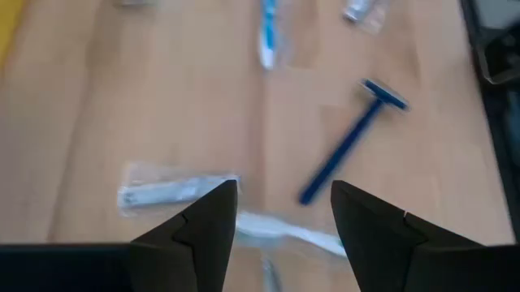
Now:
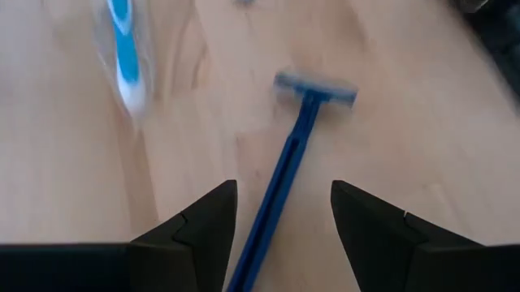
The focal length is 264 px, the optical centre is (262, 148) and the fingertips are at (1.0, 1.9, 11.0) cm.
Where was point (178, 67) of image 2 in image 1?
[298, 49]
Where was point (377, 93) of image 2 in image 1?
[418, 110]
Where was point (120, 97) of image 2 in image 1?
[259, 55]
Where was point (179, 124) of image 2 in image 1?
[292, 86]
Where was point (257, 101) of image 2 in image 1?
[342, 89]
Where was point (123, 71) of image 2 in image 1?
[267, 39]
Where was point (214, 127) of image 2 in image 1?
[312, 96]
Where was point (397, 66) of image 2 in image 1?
[434, 98]
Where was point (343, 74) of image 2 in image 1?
[400, 91]
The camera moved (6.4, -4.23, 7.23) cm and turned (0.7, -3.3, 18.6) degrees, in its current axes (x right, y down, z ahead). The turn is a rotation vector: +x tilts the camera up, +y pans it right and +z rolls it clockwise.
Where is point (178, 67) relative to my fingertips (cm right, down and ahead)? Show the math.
In image 1: (298, 49)
Lens distortion: small
Without the rotation = (298, 49) rotated by (-0.7, 3.3, -18.6) degrees = (280, 43)
Shift in x = 280 - 178 = 102 px
Pixels from centre = 280 - 262 = 18 px
Depth = (focal length × move right - pixels from centre × move ahead) / shift = (264 × 6.4 - 18 × 7.23) / 102 = (1689.6 - 130.14) / 102 = 1559.46 / 102 = 15.3 cm
Right of the camera = (x - centre x) × depth / focal length = (178 - 262) × 15.3 / 264 = -4.9 cm
Down from the camera = (y - centre y) × depth / focal length = (67 - 148) × 15.3 / 264 = -4.7 cm
Offset = (right, down, depth) - fingertips = (-4.9, -4.7, 15.3) - (1.0, 1.9, 11.0) = (-5.9, -6.6, 4.3) cm
Between the fingers? no
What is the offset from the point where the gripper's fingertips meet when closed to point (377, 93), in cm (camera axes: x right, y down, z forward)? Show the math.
In image 1: (418, 110)
Lens distortion: small
Without the rotation = (418, 110) rotated by (-0.7, 3.3, -18.6) degrees = (418, 60)
Shift in x = 418 - 377 = 41 px
Pixels from centre = 418 - 262 = 156 px
Depth = (focal length × move right - pixels from centre × move ahead) / shift = (264 × 6.4 - 156 × 7.23) / 41 = (1689.6 - 1127.88) / 41 = 561.72 / 41 = 13.7 cm
Right of the camera = (x - centre x) × depth / focal length = (377 - 262) × 13.7 / 264 = 6.0 cm
Down from the camera = (y - centre y) × depth / focal length = (93 - 148) × 13.7 / 264 = -2.9 cm
Offset = (right, down, depth) - fingertips = (6.0, -2.9, 13.7) - (1.0, 1.9, 11.0) = (5.0, -4.8, 2.7) cm
Between the fingers? no
